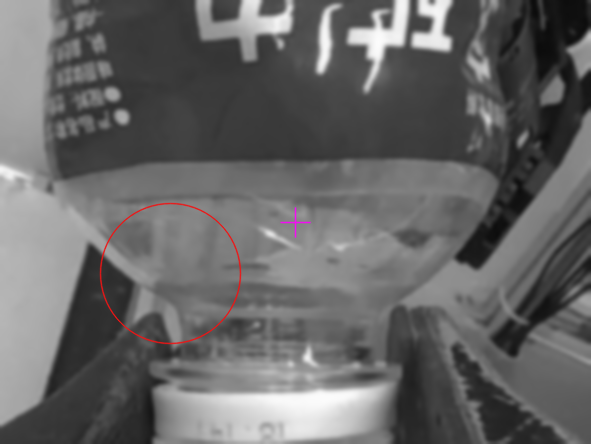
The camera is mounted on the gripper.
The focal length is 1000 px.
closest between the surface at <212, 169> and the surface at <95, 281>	The surface at <212, 169>.
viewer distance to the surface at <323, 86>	10.5 cm.
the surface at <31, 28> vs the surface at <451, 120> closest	The surface at <451, 120>.
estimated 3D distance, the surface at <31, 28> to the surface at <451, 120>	62.1 cm.
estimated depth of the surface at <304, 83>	10.5 cm.
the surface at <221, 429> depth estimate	11.6 cm.
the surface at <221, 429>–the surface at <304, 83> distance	4.1 cm.
